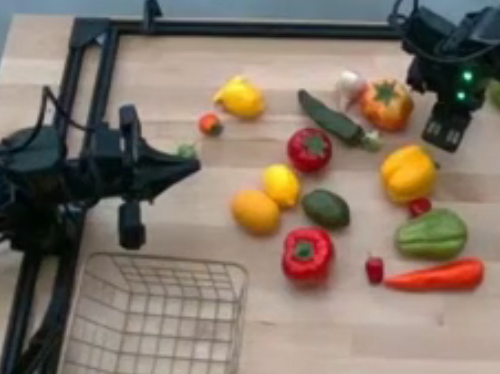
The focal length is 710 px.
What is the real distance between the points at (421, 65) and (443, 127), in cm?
9.7
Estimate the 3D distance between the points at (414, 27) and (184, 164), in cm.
35.4
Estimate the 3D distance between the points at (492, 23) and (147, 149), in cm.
46.2
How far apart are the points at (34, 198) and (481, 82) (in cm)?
59.4
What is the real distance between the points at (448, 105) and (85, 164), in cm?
50.9
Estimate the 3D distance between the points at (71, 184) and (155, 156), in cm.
10.7
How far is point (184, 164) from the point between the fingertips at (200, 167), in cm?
2.0
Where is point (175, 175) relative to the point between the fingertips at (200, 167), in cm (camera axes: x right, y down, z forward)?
-2.7, 1.1, -2.0
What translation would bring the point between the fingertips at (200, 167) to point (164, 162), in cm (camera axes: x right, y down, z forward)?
-4.2, -0.6, -1.5
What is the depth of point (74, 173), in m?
0.870
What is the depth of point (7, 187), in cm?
83.9
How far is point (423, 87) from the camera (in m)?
1.009
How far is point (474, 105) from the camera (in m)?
1.025
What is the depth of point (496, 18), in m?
0.873
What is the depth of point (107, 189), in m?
0.870
